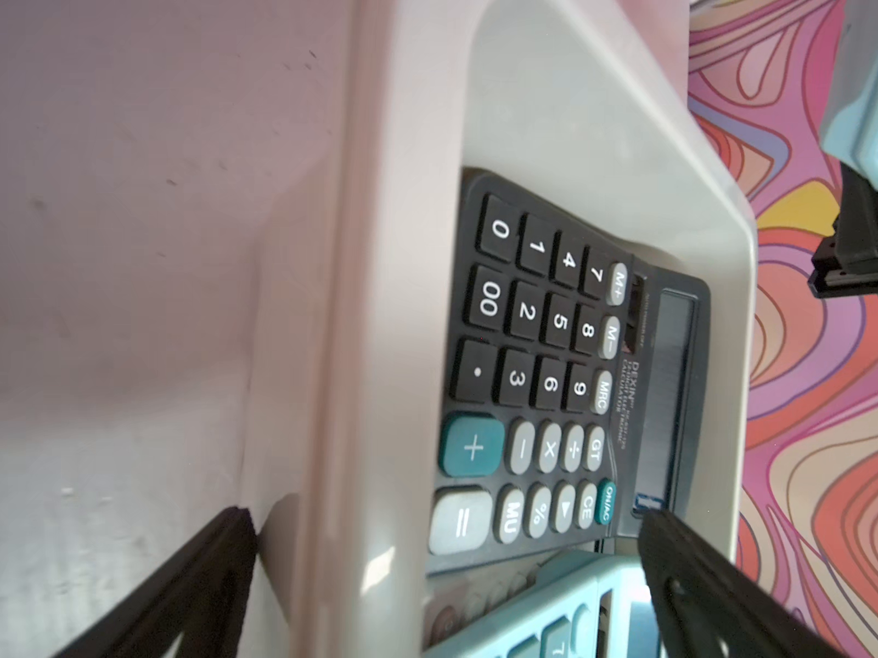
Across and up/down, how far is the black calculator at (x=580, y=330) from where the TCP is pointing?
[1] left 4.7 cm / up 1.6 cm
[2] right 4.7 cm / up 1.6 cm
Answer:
[2] right 4.7 cm / up 1.6 cm
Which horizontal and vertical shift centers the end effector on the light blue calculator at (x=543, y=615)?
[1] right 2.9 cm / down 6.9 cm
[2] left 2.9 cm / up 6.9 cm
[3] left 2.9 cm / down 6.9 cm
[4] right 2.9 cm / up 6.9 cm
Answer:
[1] right 2.9 cm / down 6.9 cm
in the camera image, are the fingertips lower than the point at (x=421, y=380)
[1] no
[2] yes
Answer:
[2] yes
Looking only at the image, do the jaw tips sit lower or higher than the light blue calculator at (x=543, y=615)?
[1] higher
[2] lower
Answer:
[1] higher
